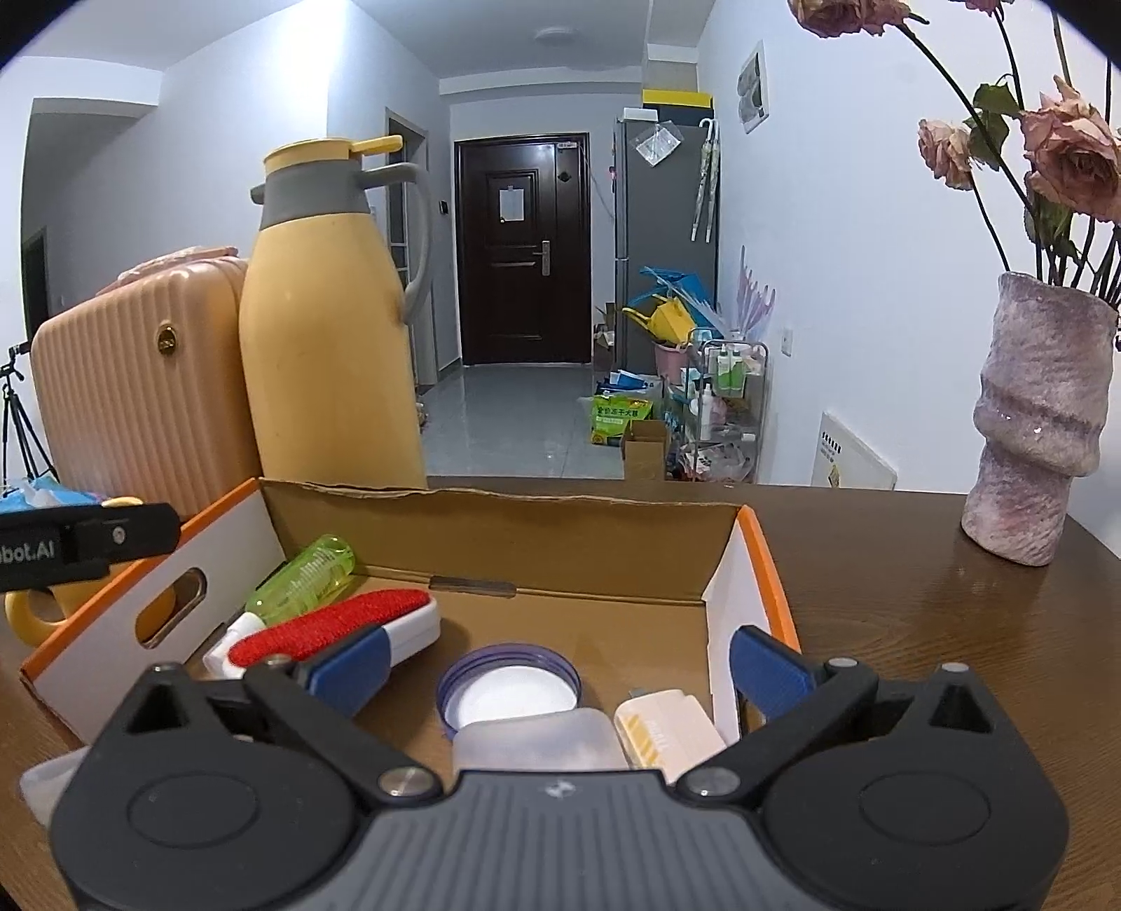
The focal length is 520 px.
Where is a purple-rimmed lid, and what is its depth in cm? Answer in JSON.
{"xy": [511, 678], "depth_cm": 23.6}
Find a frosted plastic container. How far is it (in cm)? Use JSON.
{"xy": [562, 741], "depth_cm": 17.5}
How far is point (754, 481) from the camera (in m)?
1.960
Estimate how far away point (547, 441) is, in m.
2.895
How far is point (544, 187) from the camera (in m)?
3.833
